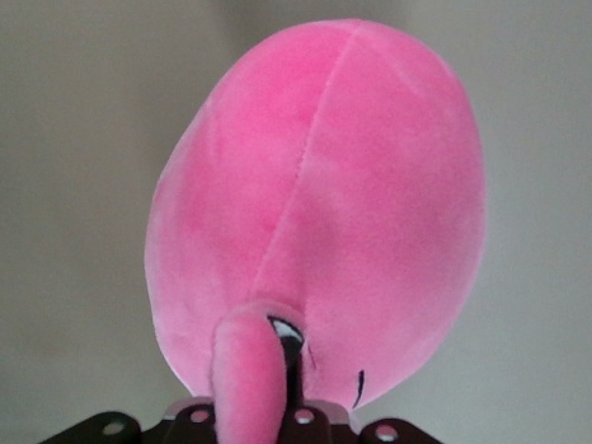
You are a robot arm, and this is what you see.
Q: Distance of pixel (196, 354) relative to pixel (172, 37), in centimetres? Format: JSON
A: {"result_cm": 31.2}
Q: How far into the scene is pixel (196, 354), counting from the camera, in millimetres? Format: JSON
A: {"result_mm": 152}
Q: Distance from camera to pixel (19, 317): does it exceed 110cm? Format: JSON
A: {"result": false}
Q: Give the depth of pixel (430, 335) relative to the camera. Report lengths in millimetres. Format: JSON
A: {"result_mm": 179}
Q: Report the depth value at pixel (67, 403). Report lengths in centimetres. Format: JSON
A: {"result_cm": 70.2}
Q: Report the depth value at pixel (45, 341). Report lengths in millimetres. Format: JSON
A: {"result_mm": 633}
